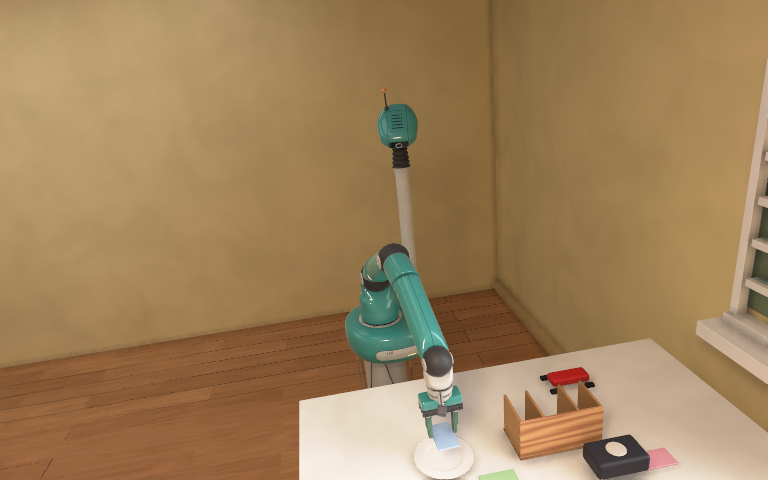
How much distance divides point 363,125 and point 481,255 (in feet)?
4.357

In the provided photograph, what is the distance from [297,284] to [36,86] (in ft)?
6.650

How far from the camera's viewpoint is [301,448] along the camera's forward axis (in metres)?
1.559

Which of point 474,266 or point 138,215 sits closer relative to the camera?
point 138,215

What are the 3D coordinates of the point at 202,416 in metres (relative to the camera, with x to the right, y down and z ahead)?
(-1.024, 0.996, 2.920)

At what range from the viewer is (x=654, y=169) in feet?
6.469

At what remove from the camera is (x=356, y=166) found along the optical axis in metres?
3.554

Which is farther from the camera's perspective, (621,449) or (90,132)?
(90,132)

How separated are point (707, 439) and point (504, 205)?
2.351m

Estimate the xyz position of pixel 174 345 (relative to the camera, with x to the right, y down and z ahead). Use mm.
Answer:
(-1498, 755, 3701)

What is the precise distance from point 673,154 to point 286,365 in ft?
8.131

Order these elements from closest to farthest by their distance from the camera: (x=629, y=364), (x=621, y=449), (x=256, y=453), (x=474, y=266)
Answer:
(x=621, y=449), (x=629, y=364), (x=256, y=453), (x=474, y=266)

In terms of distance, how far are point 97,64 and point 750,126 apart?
3.297 meters

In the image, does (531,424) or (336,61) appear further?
(336,61)

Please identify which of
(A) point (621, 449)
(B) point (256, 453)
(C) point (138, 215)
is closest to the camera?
(A) point (621, 449)

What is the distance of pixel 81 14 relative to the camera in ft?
9.876

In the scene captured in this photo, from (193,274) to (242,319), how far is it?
19.07 inches

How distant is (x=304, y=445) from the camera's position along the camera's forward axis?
5.148 ft

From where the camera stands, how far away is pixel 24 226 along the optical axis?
3.353 meters

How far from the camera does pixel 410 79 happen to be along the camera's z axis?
3.416 meters

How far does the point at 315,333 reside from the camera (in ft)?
12.013

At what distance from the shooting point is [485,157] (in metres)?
3.674

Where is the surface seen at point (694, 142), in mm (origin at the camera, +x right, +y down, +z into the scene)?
(1047, -329, 1745)
